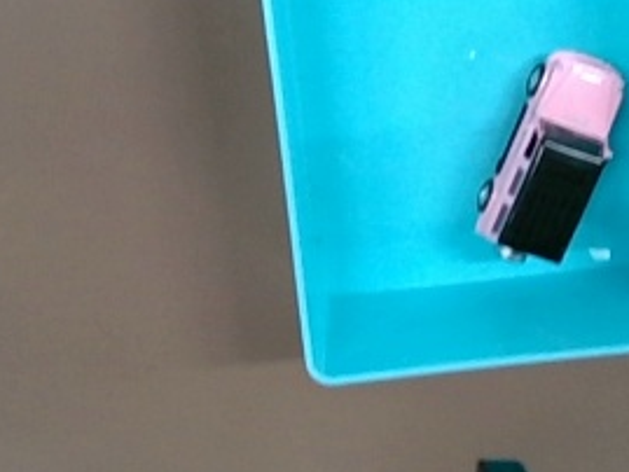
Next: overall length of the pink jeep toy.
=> 4.6in
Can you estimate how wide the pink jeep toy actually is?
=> 2.0in
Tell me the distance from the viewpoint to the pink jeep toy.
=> 18.9in
